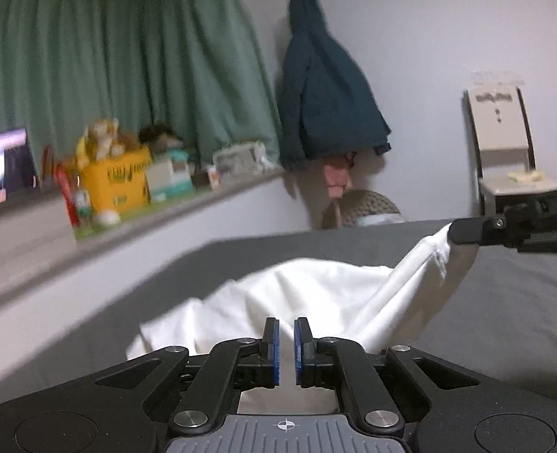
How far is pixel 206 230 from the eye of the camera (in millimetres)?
1138

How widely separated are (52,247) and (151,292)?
0.27 meters

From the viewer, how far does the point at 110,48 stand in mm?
1363

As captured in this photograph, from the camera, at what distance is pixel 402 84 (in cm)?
174.9

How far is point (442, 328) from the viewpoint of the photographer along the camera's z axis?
0.41 m

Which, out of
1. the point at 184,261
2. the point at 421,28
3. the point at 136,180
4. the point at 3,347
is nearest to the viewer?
the point at 3,347

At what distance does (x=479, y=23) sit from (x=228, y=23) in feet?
4.74

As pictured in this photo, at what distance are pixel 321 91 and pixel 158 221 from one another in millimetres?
1043

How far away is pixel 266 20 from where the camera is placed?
1.72 metres

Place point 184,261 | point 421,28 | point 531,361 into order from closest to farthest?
point 531,361, point 184,261, point 421,28

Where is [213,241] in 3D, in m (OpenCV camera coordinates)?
(-0.216, 0.049, 1.095)

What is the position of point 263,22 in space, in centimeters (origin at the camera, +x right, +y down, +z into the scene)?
(-8.8, -118.0, 166.5)

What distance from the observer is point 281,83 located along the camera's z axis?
1.68 meters

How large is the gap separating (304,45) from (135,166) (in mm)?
1014

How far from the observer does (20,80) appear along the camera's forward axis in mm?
934

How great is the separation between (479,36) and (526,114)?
532 millimetres

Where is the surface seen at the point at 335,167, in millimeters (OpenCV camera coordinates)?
(298, -312, 1715)

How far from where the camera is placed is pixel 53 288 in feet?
1.96

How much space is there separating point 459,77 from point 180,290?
1860 millimetres

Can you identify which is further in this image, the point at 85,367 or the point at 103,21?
the point at 103,21

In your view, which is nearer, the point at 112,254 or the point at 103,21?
the point at 112,254

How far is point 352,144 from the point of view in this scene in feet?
5.26

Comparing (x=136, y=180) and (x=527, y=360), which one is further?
(x=136, y=180)
